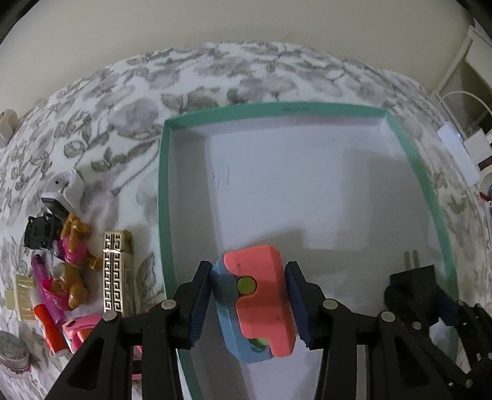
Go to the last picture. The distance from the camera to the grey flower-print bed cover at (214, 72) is 8.9 inches.
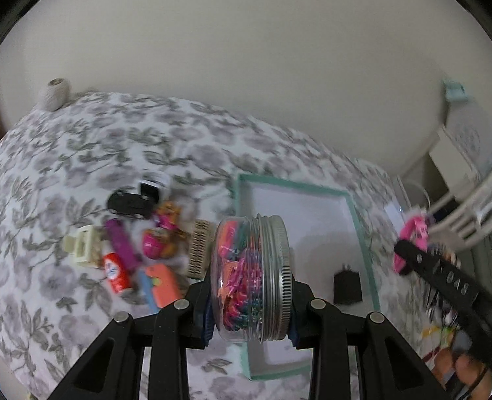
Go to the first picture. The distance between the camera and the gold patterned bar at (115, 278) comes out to 4.4 inches.
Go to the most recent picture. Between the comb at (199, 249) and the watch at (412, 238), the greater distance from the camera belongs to the comb.
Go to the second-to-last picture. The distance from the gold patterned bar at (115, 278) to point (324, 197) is 6.7 inches.
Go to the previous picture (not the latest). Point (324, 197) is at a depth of 6.0 inches.
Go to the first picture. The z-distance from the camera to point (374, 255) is 5.3 inches.
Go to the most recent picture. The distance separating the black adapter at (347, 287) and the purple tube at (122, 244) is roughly 12.7 inches.
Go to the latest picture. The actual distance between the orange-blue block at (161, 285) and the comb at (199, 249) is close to 2.7 inches.
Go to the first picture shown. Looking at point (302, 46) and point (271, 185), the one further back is point (302, 46).
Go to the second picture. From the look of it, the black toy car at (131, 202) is 9.7 inches from the camera.
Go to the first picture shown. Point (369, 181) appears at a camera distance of 6.4 inches.
